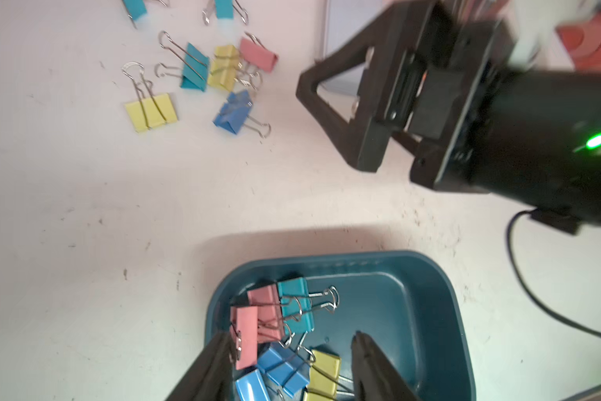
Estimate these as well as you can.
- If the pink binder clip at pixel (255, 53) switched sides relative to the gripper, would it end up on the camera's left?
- No
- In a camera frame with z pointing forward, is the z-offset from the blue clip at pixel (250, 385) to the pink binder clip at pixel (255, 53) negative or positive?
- Positive
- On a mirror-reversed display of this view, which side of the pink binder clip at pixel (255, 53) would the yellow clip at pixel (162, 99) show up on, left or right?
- Right
